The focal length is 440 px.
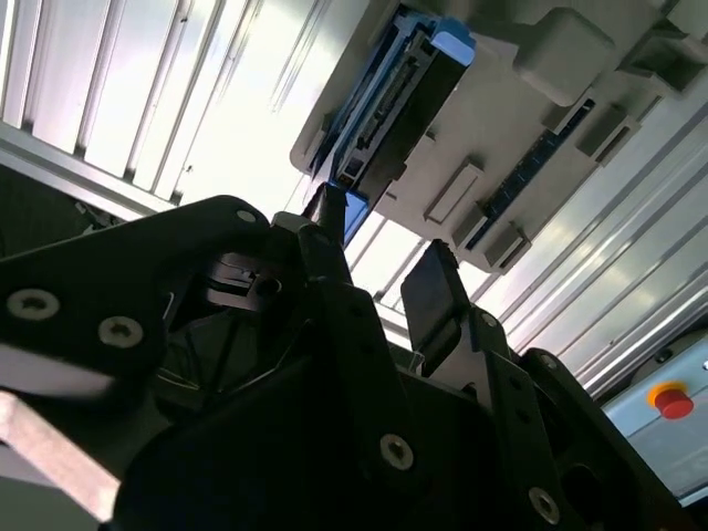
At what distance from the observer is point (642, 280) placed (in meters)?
0.41

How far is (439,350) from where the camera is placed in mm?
126

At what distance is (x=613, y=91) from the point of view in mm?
307

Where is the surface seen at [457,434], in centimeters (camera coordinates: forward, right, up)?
(8.4, 2.0, -3.3)

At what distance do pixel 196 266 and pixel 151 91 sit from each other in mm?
285

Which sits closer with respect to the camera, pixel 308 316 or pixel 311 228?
pixel 308 316

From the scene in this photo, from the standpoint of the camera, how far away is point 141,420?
0.217 feet

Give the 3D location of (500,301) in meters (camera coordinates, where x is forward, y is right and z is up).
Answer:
(0.419, 0.142, -0.038)

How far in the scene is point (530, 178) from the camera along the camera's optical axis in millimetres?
318

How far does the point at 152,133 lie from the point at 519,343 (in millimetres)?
390

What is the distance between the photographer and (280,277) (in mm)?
110

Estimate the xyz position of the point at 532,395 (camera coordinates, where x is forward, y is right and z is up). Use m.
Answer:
(0.095, 0.039, -0.029)

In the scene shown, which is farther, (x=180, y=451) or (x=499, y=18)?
(x=499, y=18)

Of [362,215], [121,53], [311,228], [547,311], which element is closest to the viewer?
[311,228]

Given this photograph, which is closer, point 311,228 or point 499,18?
point 311,228

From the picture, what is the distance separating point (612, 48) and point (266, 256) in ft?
0.53

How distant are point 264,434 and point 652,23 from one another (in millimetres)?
355

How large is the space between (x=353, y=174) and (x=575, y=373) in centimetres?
40.1

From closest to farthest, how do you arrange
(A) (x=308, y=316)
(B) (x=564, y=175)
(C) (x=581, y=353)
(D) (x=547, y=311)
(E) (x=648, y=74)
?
1. (A) (x=308, y=316)
2. (E) (x=648, y=74)
3. (B) (x=564, y=175)
4. (D) (x=547, y=311)
5. (C) (x=581, y=353)

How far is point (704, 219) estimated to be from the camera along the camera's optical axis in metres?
0.37

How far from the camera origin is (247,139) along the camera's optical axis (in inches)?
13.37

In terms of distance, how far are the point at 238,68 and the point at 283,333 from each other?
10.60 inches

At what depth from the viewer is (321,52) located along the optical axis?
0.30 metres
